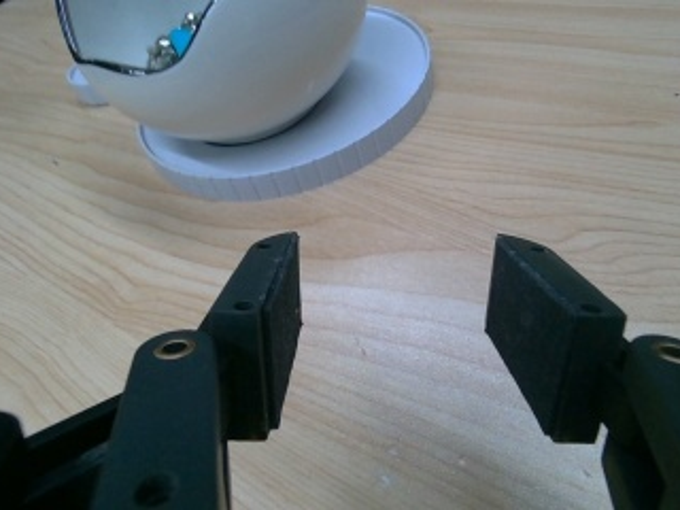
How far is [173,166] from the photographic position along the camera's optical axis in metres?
0.229

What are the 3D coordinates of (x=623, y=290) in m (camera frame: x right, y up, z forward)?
(0.097, -0.012, 0.153)

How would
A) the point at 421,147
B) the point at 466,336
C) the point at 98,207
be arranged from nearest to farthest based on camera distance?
1. the point at 466,336
2. the point at 421,147
3. the point at 98,207

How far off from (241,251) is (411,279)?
7.6 centimetres

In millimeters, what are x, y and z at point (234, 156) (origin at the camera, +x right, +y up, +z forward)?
(-50, 47, 223)

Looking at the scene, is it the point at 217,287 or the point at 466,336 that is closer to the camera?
the point at 466,336

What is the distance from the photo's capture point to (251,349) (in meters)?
0.076

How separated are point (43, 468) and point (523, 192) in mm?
179

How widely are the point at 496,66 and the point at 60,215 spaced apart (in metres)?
0.246

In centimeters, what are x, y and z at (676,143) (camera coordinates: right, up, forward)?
(14.1, 4.7, 18.7)

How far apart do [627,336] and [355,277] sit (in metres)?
0.095

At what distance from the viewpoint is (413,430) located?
14.0cm

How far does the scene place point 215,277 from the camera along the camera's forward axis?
196 millimetres

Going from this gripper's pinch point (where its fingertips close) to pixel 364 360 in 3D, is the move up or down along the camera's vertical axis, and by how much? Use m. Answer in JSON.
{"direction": "down", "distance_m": 0.028}

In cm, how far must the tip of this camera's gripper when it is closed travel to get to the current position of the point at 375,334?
5.5

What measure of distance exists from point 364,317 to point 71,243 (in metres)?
0.158

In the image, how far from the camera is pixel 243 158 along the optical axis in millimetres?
221

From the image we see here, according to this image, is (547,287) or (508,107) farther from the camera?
(508,107)

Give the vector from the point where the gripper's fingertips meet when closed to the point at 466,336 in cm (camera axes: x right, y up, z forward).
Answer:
(3.0, -1.9, 4.3)

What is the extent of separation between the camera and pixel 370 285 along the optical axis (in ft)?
0.578

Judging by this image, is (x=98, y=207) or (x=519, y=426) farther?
(x=98, y=207)

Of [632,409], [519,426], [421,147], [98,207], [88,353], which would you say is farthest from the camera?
[98,207]

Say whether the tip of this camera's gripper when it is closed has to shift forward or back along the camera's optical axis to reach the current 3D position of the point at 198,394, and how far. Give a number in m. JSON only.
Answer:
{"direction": "back", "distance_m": 0.050}

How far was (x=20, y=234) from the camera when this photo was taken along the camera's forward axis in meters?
0.245

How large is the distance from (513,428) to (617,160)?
12.4 cm

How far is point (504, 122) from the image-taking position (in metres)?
0.218

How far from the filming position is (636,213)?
0.557 ft
